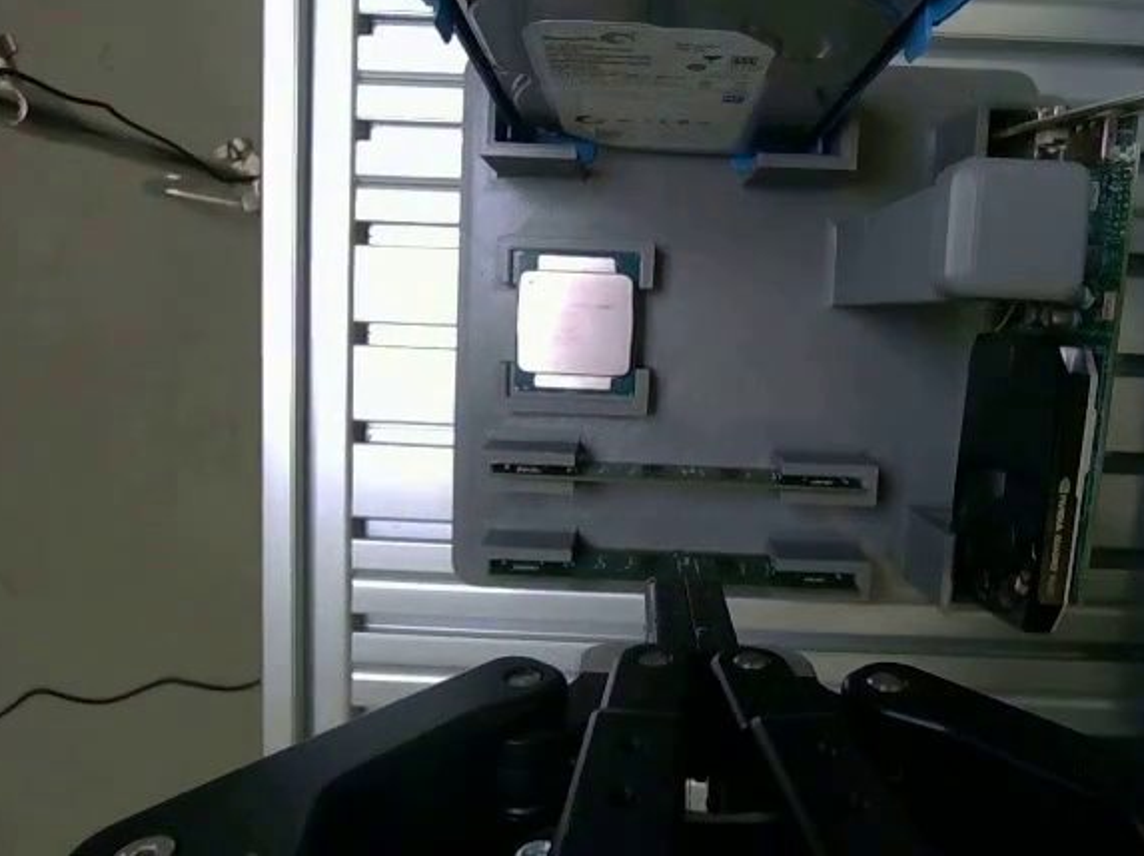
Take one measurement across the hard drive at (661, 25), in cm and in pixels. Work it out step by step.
Actual span ≈ 10.8 cm
Edges: (440, 25), (929, 25)
Span in pixels = 929 - 440 = 489 px
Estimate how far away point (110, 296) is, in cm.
116.8
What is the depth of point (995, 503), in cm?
26.1
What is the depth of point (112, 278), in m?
1.17
